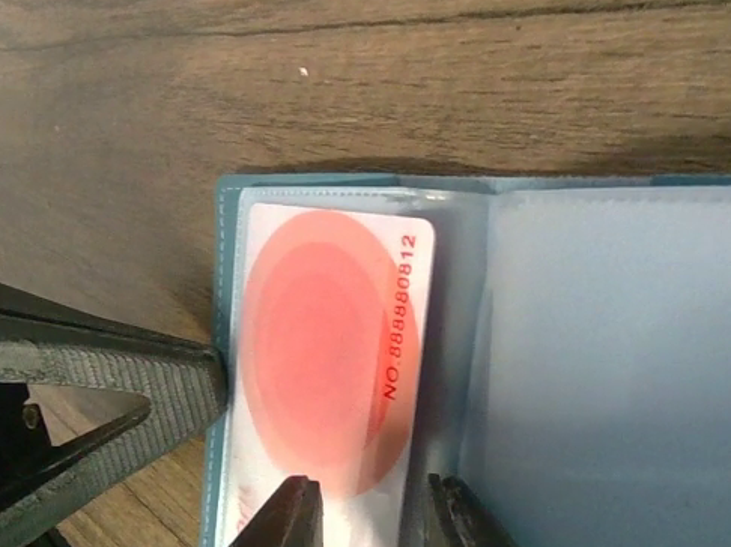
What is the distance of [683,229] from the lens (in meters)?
0.073

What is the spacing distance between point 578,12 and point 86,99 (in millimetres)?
173

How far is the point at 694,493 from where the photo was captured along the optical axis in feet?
0.233

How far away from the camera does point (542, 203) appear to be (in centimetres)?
8.5

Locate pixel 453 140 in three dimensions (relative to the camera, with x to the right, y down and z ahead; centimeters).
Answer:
(1.5, -2.3, 10.4)

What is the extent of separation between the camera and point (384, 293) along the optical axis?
0.097 metres

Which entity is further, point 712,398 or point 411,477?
point 411,477

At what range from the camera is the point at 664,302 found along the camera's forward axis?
0.240 ft

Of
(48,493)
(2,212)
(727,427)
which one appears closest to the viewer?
(727,427)

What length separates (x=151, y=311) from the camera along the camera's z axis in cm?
17.4

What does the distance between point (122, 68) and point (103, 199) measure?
42 mm

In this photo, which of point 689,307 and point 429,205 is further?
point 429,205

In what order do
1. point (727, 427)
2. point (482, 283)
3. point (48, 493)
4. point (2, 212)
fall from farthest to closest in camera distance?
point (2, 212) → point (48, 493) → point (482, 283) → point (727, 427)

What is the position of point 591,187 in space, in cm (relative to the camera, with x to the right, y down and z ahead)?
(3.4, -1.3, 8.8)

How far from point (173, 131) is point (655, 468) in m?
0.145

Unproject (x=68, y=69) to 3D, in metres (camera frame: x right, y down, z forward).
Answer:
(-0.107, -0.074, 0.214)

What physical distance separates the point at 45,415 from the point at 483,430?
8.03 inches

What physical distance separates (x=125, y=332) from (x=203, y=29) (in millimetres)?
82

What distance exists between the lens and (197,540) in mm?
157

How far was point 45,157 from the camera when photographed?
0.228 metres

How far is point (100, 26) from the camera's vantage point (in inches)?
7.76

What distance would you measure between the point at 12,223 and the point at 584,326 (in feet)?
0.831

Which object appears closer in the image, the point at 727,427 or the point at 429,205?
the point at 727,427
